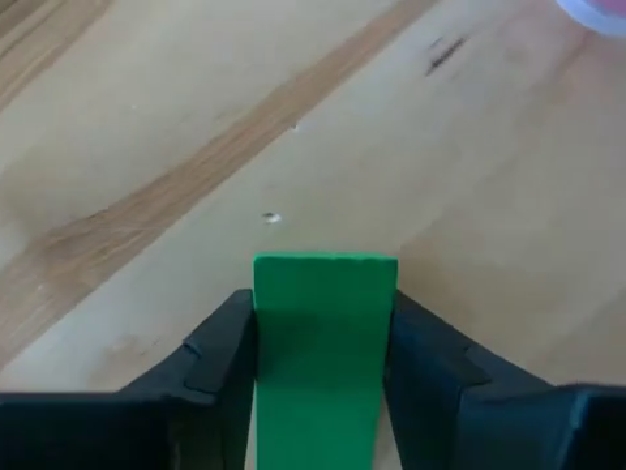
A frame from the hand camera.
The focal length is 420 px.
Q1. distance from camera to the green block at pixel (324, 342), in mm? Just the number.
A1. 92

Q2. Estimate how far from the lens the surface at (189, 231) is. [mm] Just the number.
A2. 110

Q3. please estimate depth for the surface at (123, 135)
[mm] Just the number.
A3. 110

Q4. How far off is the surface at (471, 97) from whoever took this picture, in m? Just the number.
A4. 0.11

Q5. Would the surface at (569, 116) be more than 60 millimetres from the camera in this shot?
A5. yep

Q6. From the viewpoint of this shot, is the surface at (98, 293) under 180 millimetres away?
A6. yep

